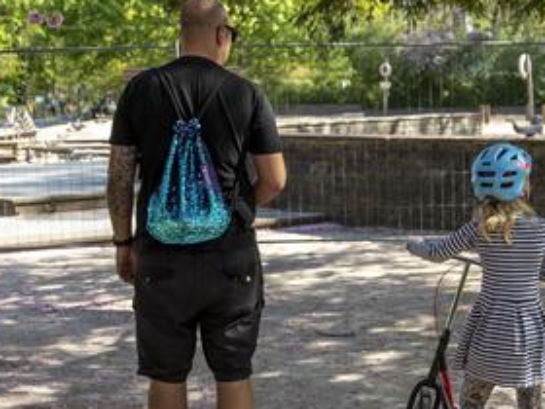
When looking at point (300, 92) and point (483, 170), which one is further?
point (300, 92)

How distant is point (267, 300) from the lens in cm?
881

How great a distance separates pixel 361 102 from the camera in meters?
29.0

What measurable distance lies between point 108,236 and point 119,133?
8584 mm

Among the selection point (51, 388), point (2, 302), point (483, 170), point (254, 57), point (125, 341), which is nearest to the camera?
point (483, 170)

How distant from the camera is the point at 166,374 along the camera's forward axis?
4089 millimetres

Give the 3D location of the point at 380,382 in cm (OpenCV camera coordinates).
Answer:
(61, 100, 625)

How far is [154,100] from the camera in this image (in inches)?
158

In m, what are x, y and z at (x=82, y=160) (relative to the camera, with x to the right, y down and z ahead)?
(-3.81, -0.88, 22.90)

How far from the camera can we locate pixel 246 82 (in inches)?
160

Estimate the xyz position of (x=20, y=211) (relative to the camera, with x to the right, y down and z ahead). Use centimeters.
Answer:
(-339, 9, 1541)

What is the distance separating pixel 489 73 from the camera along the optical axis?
28.2m

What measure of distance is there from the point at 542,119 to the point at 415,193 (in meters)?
14.2

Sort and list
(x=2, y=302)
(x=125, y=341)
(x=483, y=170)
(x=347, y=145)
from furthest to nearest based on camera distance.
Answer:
(x=347, y=145)
(x=2, y=302)
(x=125, y=341)
(x=483, y=170)

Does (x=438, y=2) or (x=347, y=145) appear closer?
(x=438, y=2)

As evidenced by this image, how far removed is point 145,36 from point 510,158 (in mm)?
37676

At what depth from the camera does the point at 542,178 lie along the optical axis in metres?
11.7

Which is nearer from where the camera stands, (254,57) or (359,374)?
(359,374)

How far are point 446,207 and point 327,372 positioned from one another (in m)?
6.40

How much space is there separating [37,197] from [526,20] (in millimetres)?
7974

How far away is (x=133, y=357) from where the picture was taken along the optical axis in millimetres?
7062

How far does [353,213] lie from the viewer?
13.8m

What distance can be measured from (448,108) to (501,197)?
22.5 m
